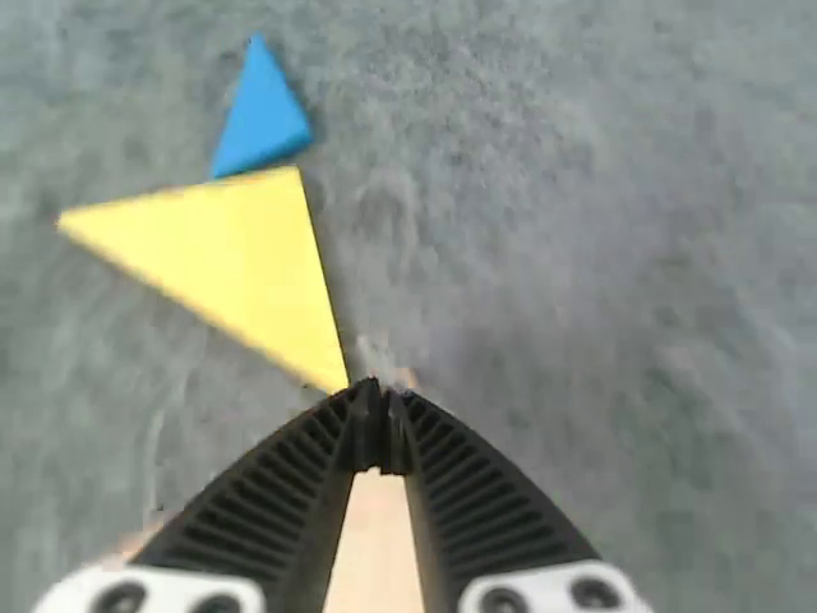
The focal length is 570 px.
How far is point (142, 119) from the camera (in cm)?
18.7
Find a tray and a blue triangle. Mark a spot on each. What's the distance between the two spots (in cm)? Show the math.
Tray: at (373, 543), depth ≈ 18.0 cm
Blue triangle: at (262, 107), depth ≈ 18.7 cm
Offset in the image plane ≈ 14.3 cm
Depth offset = 18.7 - 18.0 = 0.7 cm
Distance = sqrt(offset in the image plane^2 + depth offset^2) = sqrt(14.3^2 + 0.7^2) = 14.3 cm
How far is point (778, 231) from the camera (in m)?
0.21
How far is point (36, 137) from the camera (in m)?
0.18
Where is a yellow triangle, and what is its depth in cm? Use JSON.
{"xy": [236, 273], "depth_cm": 18.6}
